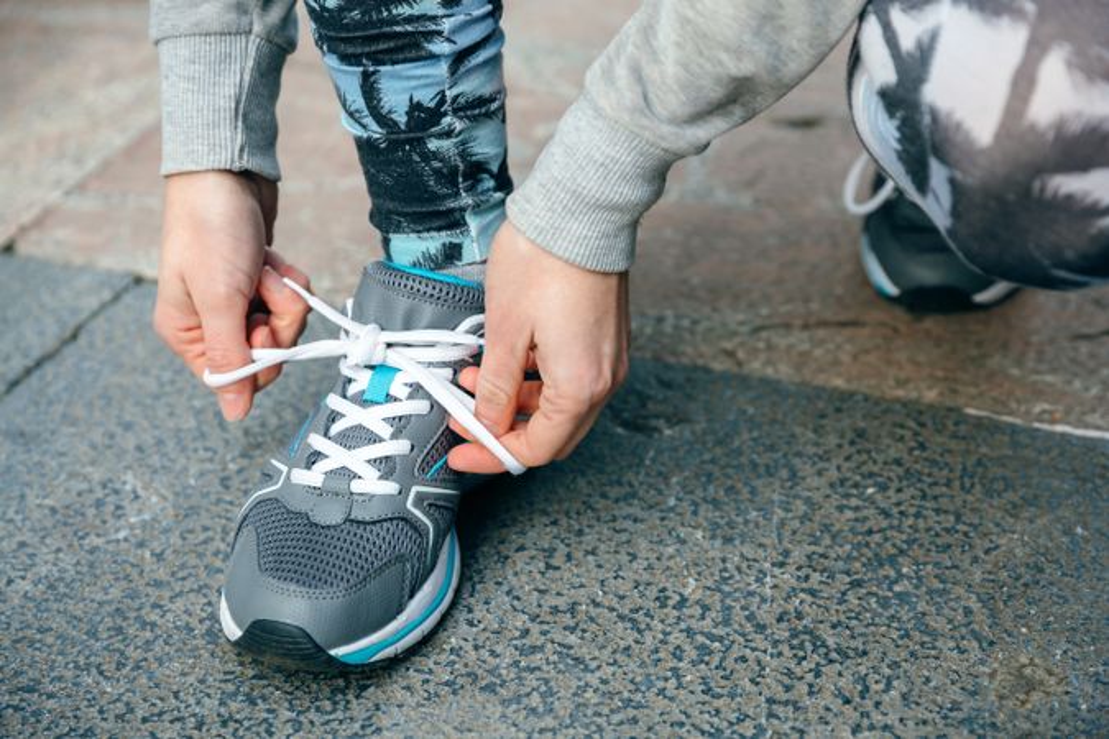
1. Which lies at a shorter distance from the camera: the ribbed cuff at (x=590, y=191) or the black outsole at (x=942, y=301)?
the ribbed cuff
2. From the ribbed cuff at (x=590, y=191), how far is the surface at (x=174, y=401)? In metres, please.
0.348m
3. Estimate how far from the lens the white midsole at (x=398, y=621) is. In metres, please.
0.767m
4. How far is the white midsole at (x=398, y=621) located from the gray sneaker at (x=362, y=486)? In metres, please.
0.069m
